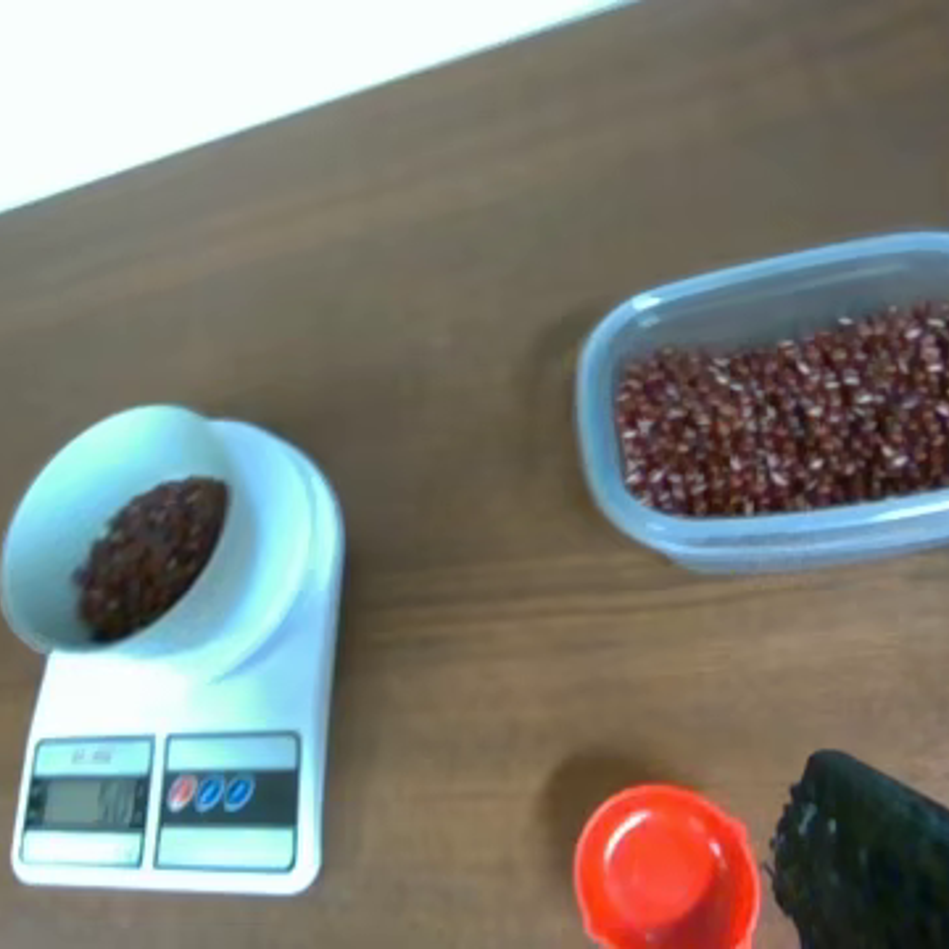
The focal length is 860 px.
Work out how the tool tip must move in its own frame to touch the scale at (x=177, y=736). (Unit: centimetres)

Left by 9.5 centimetres, down by 19.6 centimetres and forward by 22.7 centimetres

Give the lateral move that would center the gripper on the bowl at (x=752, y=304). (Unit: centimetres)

Right by 14.4 centimetres

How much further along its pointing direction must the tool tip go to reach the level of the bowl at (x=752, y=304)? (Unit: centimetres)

26.6 centimetres

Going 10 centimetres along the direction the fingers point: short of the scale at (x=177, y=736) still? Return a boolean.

True

